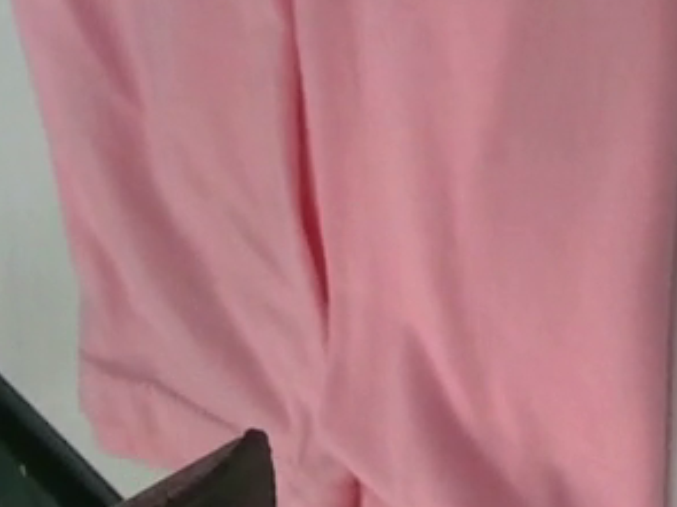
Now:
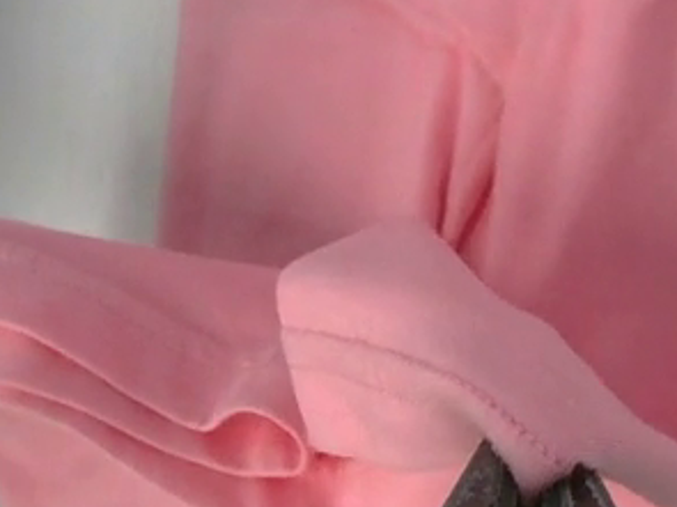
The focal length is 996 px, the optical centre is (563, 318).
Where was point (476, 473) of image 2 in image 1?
on the gripper
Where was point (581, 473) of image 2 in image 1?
on the gripper
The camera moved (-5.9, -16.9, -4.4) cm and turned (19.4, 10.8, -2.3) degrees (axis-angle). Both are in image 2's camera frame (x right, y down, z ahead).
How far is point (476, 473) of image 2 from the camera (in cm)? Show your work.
Match in image 1: it moves with the camera, so can't triangulate
Depth ≈ 12.2 cm
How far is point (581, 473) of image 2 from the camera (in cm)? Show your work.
Match in image 1: it moves with the camera, so can't triangulate
Depth ≈ 12.5 cm
